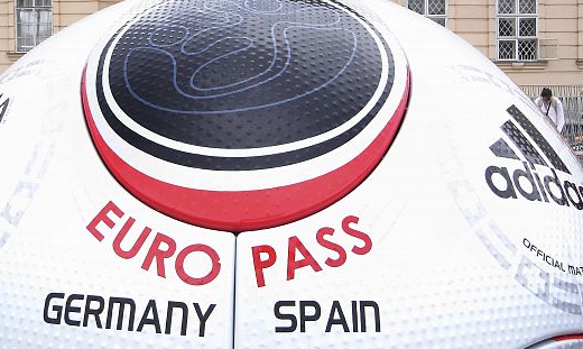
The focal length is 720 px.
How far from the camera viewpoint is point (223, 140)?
65.6 inches

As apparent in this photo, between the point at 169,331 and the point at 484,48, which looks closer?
the point at 169,331

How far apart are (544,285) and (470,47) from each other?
0.94 metres

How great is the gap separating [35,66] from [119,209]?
2.47 feet

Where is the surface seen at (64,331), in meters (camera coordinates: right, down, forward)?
(-0.48, 0.33, 1.52)

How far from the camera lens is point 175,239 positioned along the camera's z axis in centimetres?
157

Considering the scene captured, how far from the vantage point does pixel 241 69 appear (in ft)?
5.99

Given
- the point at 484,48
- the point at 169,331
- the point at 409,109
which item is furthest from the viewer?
the point at 484,48

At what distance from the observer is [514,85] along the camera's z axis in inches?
90.8

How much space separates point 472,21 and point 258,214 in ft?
71.9

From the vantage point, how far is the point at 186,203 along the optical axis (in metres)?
1.61

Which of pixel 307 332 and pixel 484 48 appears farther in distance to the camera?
pixel 484 48

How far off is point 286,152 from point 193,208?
0.25 metres

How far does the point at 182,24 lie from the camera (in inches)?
80.0

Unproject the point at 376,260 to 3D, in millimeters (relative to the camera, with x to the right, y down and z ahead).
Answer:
(180, 184, 1558)

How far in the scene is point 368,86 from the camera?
72.0 inches

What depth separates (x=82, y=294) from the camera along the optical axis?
60.2 inches

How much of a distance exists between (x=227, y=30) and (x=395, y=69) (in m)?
0.47

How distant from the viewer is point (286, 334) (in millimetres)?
1481

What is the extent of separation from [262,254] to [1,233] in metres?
0.63

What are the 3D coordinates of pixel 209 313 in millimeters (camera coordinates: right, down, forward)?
(-171, 287, 1490)

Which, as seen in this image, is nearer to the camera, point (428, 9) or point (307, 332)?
point (307, 332)

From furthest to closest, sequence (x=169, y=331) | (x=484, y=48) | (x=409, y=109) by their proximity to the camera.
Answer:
(x=484, y=48)
(x=409, y=109)
(x=169, y=331)
